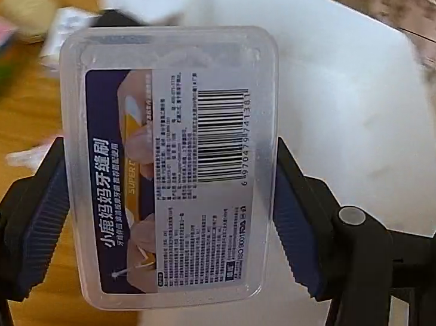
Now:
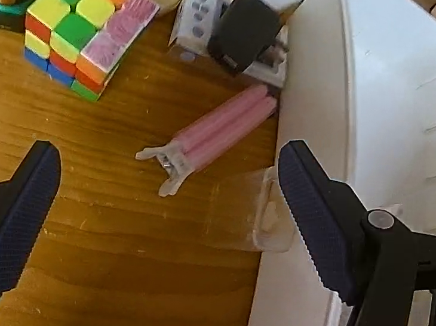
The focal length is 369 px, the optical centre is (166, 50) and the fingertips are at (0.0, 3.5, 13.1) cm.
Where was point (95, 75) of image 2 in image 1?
out of view
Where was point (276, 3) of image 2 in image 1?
[151, 14]
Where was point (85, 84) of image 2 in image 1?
out of view
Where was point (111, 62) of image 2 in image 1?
out of view
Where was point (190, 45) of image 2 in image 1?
[55, 63]
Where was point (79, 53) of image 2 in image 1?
out of view
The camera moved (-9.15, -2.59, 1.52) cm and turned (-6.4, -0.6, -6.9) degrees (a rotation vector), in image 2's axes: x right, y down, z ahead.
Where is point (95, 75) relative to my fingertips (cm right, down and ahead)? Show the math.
In image 1: out of view, so can't triangulate
Depth ≈ 19.0 cm
Right of the camera = (x - centre x) × depth / focal length = (95 - 166) × 19.0 / 369 = -3.7 cm
Down from the camera = (y - centre y) × depth / focal length = (75 - 50) × 19.0 / 369 = 1.3 cm
From the fingertips = (right, down, depth) - fingertips = (-3.7, 1.3, 19.0) - (0.0, 3.5, 13.1) = (-3.7, -2.2, 5.9) cm
If I closed now, would that point be between the fingertips? no
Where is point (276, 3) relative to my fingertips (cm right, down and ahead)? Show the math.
In image 1: (151, 14)
Lens distortion: small
Corrected for the turn = (151, 14) rotated by (6.4, 0.6, 6.9) degrees = (162, -29)
Disparity in x = 162 - 276 = -114 px
Pixels from centre = 162 - 166 = -4 px
Depth = (focal length × move right - pixels from centre × move ahead) / disparity = (369 × (-9.15) - (-4) × 1.52) / (-114) = (-3376.35 - (-6.08)) / (-114) = -3370.27 / (-114) = 29.6 cm
Right of the camera ≈ 9.2 cm
Down from the camera ≈ -4.0 cm
From the fingertips = (right, down, depth) - fingertips = (9.2, -4.0, 29.6) - (0.0, 3.5, 13.1) = (9.2, -7.5, 16.5) cm
If I closed now, would that point be between the fingertips? no
